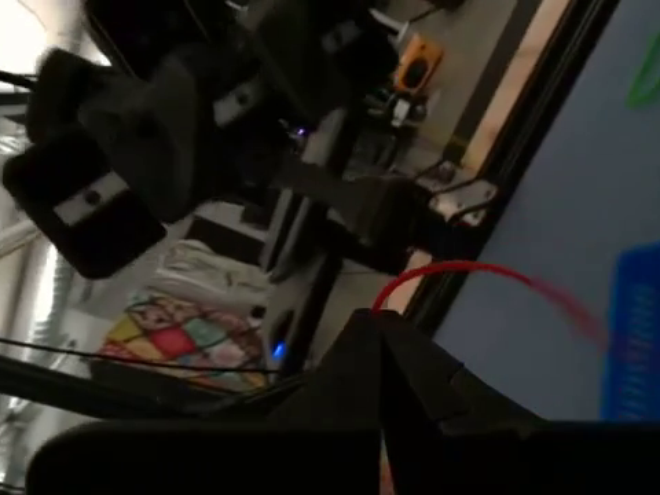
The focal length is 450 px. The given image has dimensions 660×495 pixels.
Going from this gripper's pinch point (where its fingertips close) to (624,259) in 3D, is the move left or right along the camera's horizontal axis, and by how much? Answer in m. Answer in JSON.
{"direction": "right", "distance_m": 0.169}

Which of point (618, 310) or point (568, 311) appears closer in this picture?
point (618, 310)

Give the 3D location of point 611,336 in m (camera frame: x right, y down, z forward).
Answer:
(0.168, 0.053, 0.261)

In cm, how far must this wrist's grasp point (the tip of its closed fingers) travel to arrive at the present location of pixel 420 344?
2.6

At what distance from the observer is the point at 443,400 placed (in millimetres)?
63

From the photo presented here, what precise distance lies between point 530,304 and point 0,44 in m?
3.728

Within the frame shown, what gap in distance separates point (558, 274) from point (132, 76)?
37.2 centimetres

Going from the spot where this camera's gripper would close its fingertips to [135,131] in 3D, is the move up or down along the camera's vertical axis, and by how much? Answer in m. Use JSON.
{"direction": "up", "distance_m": 0.065}

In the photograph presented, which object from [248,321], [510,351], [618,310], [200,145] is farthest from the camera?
[248,321]

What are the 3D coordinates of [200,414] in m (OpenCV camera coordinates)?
(-0.170, 0.219, 0.584)

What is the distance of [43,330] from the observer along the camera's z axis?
4873 millimetres

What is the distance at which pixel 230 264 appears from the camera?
5091 mm

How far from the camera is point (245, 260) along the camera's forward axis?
525.4 cm

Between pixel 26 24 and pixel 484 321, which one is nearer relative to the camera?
pixel 484 321

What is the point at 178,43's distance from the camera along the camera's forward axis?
230mm

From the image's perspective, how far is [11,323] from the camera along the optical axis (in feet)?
15.455

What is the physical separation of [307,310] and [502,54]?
235.8 centimetres

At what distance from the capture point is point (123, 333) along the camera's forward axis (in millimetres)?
3655

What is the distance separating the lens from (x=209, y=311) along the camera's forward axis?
4238mm

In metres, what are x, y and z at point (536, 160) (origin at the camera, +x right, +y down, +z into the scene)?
(0.231, -0.097, 0.491)

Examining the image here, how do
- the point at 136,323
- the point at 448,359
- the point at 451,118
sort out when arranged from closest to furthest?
the point at 448,359
the point at 451,118
the point at 136,323

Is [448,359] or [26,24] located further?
[26,24]

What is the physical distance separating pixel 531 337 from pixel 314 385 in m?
0.392

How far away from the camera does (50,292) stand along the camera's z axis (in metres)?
4.800

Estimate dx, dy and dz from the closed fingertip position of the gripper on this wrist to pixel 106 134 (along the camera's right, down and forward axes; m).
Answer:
(-0.102, -0.065, 0.071)

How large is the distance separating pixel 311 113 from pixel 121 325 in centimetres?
399.0

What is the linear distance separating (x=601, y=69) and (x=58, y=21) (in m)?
4.208
